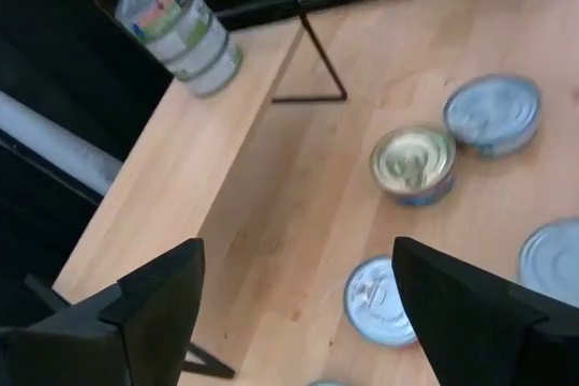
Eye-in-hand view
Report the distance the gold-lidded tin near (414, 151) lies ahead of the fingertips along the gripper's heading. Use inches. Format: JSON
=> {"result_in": 10.8}
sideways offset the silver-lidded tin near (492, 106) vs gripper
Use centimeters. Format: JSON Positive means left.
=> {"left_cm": -23.4}
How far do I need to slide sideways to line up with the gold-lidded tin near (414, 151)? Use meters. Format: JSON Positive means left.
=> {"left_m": -0.155}
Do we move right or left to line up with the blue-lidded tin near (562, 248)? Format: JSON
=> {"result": "right"}
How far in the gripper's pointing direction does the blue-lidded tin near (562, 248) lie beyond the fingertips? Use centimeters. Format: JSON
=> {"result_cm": 15.2}
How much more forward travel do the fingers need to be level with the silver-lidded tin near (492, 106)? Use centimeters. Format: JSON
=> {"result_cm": 27.9}
